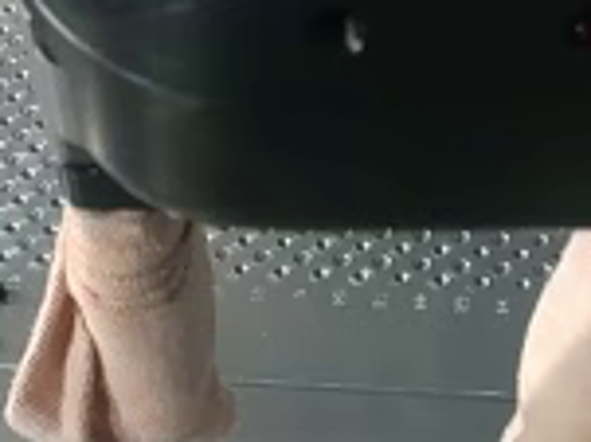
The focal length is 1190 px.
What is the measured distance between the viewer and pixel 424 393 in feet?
1.76

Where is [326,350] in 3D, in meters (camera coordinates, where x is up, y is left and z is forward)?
(-0.060, -0.015, 0.554)

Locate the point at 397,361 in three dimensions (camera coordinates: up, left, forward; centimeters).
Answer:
(-6.6, -4.8, 55.0)

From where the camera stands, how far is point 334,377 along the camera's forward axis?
21.37 inches

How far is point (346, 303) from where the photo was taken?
0.57 m

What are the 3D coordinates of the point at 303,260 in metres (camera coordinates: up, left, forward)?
(-0.020, -0.004, 0.597)

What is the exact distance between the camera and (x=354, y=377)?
543 millimetres

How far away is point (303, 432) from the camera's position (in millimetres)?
522

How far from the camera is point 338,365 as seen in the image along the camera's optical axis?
0.55 meters

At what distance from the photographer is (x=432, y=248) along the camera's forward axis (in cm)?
60.0

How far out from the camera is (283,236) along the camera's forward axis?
23.84 inches

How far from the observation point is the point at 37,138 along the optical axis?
2.161 feet
